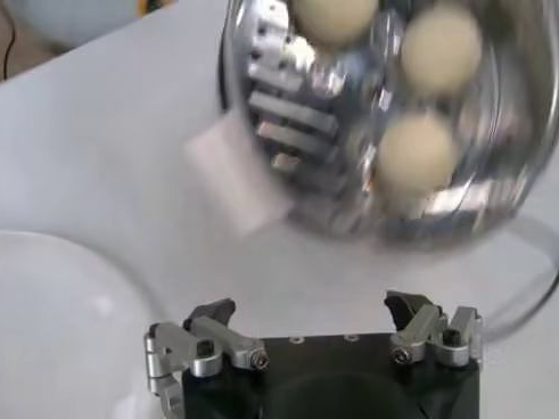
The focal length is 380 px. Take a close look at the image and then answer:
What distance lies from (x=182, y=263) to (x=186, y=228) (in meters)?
0.045

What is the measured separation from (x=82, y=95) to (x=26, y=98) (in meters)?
0.055

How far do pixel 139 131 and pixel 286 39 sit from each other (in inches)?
8.43

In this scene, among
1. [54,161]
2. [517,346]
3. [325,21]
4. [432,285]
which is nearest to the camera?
[325,21]

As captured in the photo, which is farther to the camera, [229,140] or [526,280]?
[526,280]

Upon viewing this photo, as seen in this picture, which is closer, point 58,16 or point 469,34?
point 469,34

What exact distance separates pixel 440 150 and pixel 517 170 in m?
0.073

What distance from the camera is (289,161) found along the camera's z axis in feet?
1.121

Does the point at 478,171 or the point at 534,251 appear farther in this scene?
the point at 534,251

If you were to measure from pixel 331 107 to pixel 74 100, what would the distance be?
29.1 centimetres

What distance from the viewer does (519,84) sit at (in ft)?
1.174

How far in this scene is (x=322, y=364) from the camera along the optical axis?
142 millimetres

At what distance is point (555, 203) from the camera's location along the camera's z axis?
0.573 metres

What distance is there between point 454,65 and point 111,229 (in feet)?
1.319

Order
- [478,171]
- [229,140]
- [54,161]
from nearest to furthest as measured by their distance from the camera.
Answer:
1. [229,140]
2. [478,171]
3. [54,161]

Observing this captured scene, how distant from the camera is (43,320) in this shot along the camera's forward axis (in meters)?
0.430

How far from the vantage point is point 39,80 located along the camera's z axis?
1.365 ft

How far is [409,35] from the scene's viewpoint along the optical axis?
34.4 cm

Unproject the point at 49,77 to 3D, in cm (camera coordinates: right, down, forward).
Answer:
(-25.2, -14.4, 41.9)

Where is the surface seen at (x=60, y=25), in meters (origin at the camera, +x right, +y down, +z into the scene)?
(-0.492, -0.414, 0.861)

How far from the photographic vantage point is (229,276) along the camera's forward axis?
0.491m

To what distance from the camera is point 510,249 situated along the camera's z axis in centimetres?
56.3

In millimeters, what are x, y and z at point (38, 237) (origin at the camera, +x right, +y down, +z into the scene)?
(-265, 31, 416)
